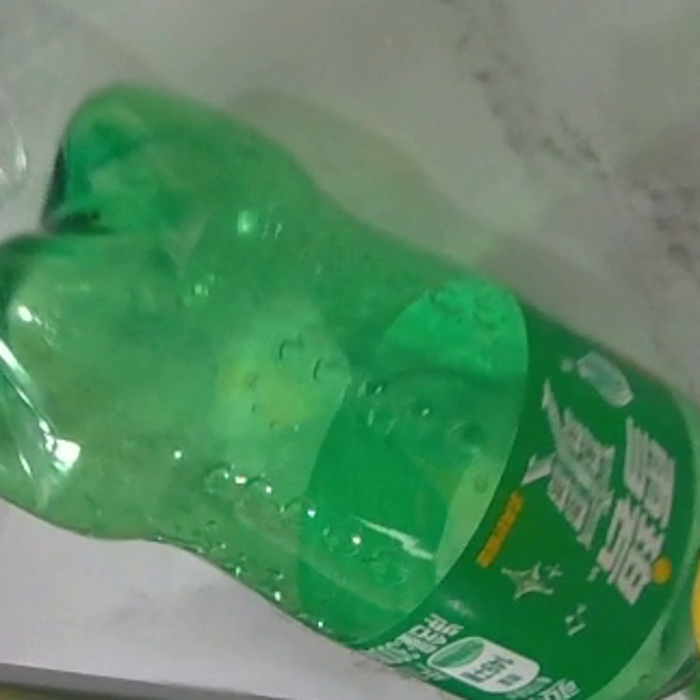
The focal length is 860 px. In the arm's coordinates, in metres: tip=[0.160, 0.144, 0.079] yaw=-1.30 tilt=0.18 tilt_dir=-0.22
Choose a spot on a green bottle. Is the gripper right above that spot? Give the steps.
Green bottle: at (310, 454)
Where the gripper would land: (283, 478)
Error right in the image ≈ 0.003 m
Error up in the image ≈ 0.003 m
Image right, in the arm's axes = (cos(yaw), sin(yaw)) = (cos(-1.30), sin(-1.30)) = (0.267, -0.964)
Image up, in the arm's axes = (-sin(yaw), cos(yaw)) = (0.964, 0.267)
Move = error right × image right + error up × image up = 0.003 × (0.267, -0.964) + 0.003 × (0.964, 0.267) = (0.004, -0.002) m
New position = tip + move = (0.160, 0.144) + (0.004, -0.002) = (0.164, 0.142) m
Distance to move = √(0.004² + (-0.002)²) = 0.004 m
Lined up (within 0.02 m)? 0.004 < 0.02, so yes
